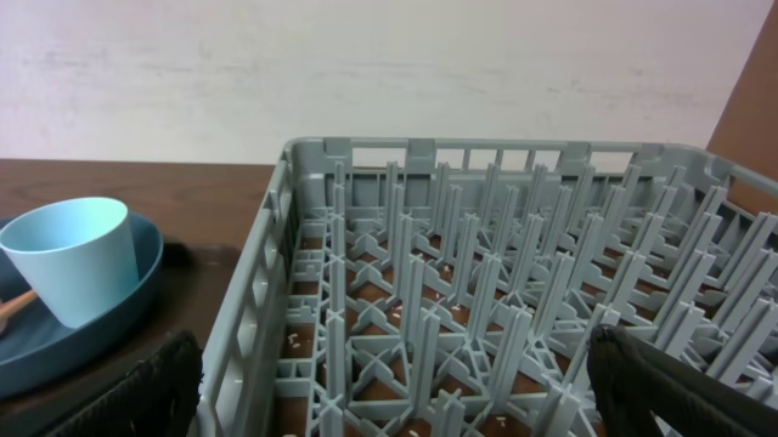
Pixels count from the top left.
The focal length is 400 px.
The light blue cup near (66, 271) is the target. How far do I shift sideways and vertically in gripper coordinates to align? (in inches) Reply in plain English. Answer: The in-plane displacement from the gripper axis to the light blue cup near (66, 271) amounts to 8.6 inches left and 2.9 inches down.
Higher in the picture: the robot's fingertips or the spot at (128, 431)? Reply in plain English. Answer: In the picture, the robot's fingertips appear higher than the spot at (128, 431).
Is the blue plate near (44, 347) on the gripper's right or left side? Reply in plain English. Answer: Left, that's it.
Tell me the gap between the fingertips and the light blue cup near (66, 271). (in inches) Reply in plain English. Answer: The light blue cup near (66, 271) is 10.9 inches away.
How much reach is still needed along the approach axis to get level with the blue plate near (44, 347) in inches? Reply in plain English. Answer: 4.2 inches from the fingertips.
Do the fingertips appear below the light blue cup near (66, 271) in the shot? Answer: Yes.
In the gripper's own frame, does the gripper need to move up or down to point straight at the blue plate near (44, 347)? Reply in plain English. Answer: In gripper coordinates, pointing straight at the blue plate near (44, 347) requires the gripper to move down.
